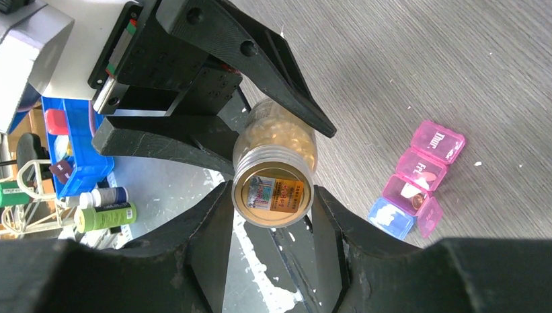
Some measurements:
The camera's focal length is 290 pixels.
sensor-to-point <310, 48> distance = 36.4 cm
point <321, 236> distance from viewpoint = 11.5 cm
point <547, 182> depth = 22.7 cm
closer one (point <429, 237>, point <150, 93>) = Point <150, 93>
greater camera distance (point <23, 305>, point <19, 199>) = Point <19, 199>
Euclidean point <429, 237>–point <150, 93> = 27.7 cm
